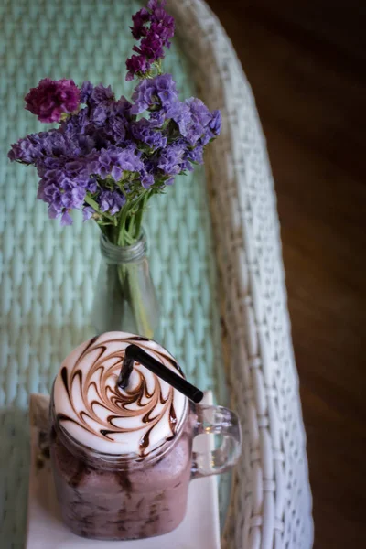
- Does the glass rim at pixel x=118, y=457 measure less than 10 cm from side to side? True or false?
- True.
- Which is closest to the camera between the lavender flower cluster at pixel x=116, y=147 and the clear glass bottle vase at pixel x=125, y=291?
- The lavender flower cluster.
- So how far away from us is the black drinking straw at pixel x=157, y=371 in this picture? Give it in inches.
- 25.6 in.
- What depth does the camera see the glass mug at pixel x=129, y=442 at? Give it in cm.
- 64.1 cm.
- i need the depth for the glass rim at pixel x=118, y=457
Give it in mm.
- 644 mm.
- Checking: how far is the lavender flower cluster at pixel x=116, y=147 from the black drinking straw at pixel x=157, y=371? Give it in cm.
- 13.8 cm.
